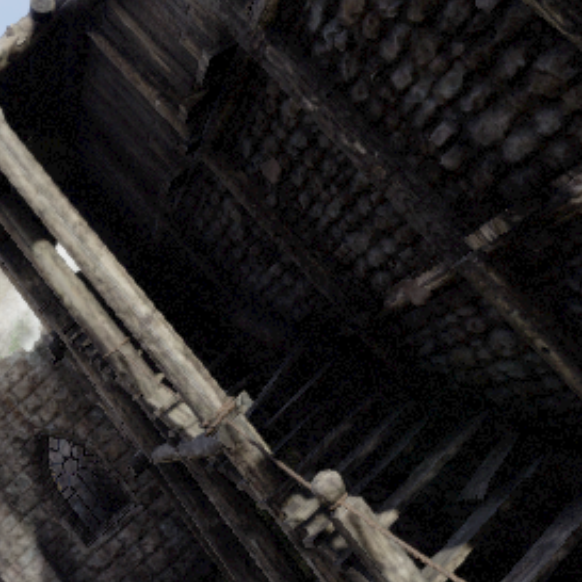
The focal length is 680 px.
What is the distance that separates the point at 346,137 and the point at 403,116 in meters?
0.63

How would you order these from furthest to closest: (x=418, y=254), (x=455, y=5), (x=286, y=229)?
(x=286, y=229), (x=418, y=254), (x=455, y=5)

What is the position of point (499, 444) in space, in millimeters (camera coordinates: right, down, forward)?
(1977, 1476, 7660)

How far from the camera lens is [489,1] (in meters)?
4.69

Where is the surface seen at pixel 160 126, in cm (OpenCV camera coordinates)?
(-182, -231, 923)

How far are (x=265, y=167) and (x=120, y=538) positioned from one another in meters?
13.6

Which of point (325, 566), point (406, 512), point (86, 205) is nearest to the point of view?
point (325, 566)

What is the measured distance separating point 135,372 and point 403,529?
4996 millimetres

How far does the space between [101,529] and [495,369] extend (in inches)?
561

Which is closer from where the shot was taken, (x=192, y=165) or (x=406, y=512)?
(x=192, y=165)

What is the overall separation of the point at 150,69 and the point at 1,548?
580 inches

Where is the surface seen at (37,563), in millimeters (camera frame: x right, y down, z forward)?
(-6731, 7156, 17797)

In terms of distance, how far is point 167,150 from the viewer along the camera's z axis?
31.3ft

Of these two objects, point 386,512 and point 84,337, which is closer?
point 386,512

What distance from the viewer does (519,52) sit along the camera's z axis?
4.86m

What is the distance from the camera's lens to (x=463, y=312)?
7062 mm

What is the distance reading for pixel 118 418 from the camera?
43.6 ft

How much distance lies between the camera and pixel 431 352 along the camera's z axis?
796 centimetres

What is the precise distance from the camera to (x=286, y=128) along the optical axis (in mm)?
7274

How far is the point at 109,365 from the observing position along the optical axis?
9.98m

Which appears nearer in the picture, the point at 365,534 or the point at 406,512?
the point at 365,534

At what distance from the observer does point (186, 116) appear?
7210mm

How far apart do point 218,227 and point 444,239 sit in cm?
427
